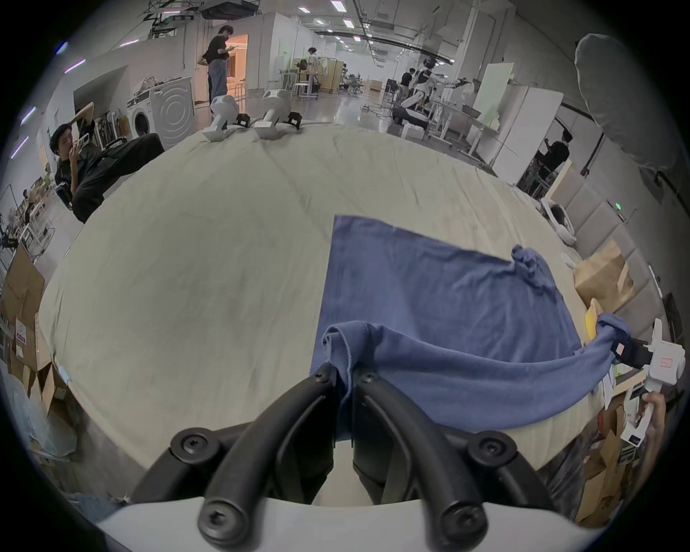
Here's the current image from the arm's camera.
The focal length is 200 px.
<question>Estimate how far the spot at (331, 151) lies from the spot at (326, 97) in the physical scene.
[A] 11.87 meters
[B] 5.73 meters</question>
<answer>[B]</answer>
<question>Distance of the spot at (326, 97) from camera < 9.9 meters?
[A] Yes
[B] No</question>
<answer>[A]</answer>
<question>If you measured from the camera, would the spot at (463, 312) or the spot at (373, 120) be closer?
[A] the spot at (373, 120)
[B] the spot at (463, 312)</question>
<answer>[B]</answer>
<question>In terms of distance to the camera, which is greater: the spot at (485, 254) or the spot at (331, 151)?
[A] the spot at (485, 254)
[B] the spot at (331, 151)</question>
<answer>[B]</answer>
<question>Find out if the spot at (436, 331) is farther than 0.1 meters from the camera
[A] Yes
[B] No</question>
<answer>[A]</answer>
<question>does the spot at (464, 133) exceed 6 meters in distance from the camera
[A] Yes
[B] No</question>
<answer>[B]</answer>
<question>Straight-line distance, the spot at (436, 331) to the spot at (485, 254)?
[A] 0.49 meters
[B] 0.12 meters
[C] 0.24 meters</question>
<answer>[C]</answer>
